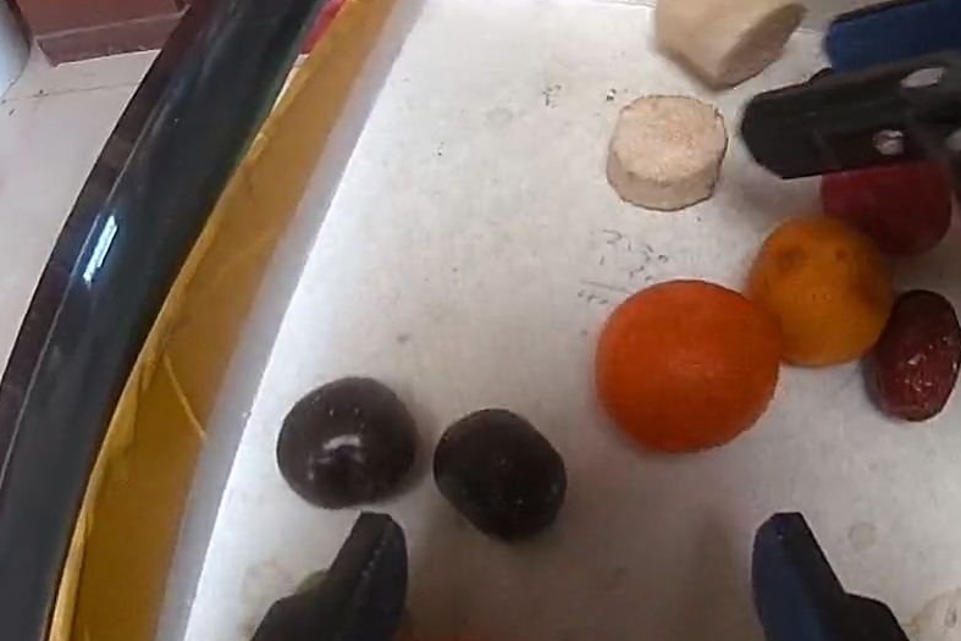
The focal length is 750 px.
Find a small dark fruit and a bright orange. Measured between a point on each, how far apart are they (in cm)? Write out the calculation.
Small dark fruit: pixel (346, 443), depth ~ 13.4 cm
Bright orange: pixel (685, 360), depth ~ 13.4 cm
Offset across the image ~ 6.4 cm
Depth offset = 13.4 - 13.4 = 0.0 cm
Straight-line distance = sqrt(offset across the image**2 + depth offset**2) = sqrt(6.4**2 + 0.0**2) = 6.4 cm
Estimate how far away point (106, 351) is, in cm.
15.7
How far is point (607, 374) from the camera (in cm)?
14.0
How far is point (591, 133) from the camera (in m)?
0.197
